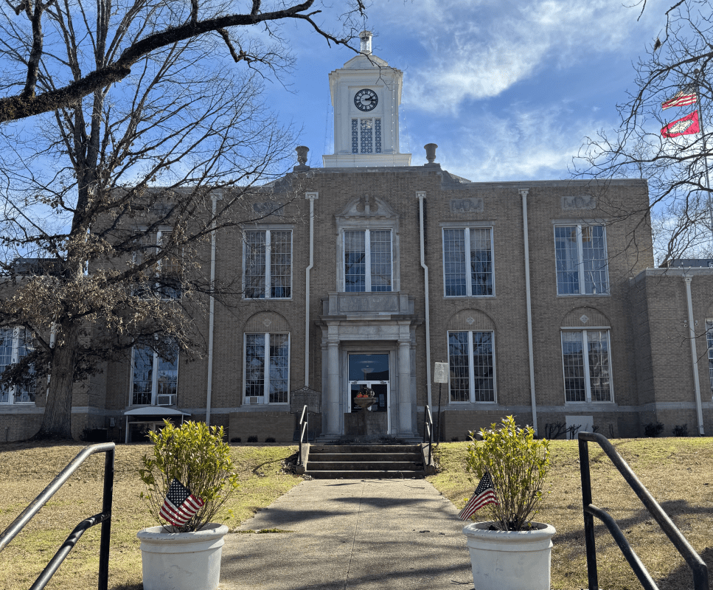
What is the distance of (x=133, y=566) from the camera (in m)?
6.91

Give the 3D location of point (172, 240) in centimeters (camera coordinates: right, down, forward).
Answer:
(-470, -139, 1784)

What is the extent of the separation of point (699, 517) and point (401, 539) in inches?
143

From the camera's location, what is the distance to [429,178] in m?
26.6

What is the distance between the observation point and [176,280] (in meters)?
20.2

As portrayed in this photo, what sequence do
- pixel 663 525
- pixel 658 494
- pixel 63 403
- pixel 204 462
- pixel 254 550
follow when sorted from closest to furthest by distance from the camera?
pixel 663 525 < pixel 204 462 < pixel 254 550 < pixel 658 494 < pixel 63 403

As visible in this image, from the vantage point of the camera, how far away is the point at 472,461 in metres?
6.04

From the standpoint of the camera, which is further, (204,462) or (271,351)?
(271,351)

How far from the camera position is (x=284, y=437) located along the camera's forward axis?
23141 millimetres

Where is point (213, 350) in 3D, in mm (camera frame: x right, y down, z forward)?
(-5220, 2031, 25438)

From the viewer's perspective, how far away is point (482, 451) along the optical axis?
600cm

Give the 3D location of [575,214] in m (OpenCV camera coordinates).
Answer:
(8.25, -3.01, 26.27)

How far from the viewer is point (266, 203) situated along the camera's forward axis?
26125 millimetres

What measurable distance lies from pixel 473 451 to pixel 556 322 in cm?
2046

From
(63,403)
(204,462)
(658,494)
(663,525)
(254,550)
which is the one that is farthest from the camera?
(63,403)

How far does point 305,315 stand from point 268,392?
10.2ft

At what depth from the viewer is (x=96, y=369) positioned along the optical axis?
21.3 meters

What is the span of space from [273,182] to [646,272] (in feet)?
46.0

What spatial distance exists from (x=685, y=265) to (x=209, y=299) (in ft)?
56.5

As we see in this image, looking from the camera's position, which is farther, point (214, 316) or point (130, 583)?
point (214, 316)

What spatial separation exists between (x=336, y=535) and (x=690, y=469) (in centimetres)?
770

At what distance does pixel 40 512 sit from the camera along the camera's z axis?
34.6 ft
